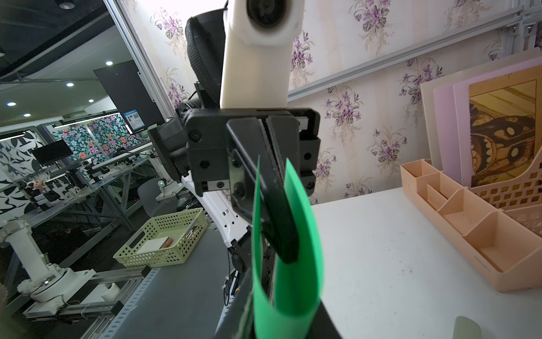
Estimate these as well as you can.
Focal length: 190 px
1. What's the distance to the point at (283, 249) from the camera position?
79mm
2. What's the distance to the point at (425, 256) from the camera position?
432mm
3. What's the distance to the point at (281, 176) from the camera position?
94mm
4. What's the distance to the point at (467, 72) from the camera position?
472mm
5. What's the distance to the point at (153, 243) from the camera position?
815mm
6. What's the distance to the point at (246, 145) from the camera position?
104mm
